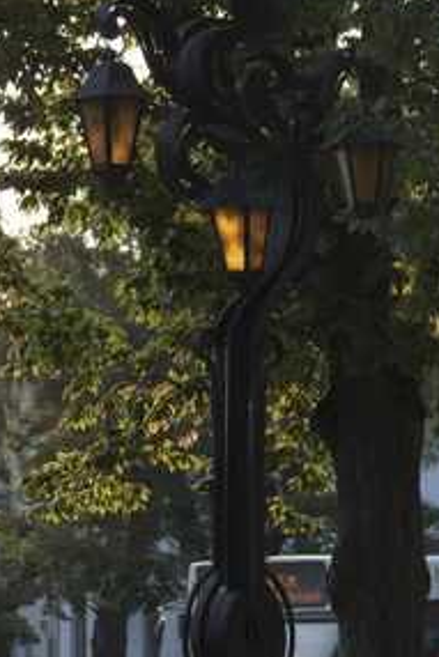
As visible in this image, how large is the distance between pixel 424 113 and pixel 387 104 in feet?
1.53

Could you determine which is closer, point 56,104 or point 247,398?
point 247,398

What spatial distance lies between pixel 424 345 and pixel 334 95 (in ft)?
9.00

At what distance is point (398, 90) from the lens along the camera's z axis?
14120mm

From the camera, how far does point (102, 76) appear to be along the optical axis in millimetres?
12133

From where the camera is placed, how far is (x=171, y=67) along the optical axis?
40.1 feet

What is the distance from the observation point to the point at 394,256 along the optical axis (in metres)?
14.9

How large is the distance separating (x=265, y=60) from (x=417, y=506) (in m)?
4.15

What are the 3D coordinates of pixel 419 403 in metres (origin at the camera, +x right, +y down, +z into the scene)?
(1.17, 0.44, 15.70)

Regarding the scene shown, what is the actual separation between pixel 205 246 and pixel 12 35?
69.4 inches

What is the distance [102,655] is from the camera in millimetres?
55170

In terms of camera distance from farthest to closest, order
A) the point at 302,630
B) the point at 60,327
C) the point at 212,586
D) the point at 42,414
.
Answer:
the point at 42,414, the point at 302,630, the point at 60,327, the point at 212,586

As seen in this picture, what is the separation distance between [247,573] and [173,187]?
1816 millimetres

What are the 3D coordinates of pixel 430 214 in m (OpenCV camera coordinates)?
(1.02, -0.55, 12.92)

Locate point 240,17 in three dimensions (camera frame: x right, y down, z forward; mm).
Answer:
(93, -1390, 12025)

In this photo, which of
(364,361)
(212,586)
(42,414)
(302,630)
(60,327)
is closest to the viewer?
(212,586)

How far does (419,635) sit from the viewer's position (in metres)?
15.5

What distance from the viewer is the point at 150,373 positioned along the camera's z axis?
17865mm

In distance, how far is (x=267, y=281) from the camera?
11.7 meters

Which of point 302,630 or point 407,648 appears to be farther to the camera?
point 302,630

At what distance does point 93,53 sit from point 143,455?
302 centimetres

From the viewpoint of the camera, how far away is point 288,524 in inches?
736
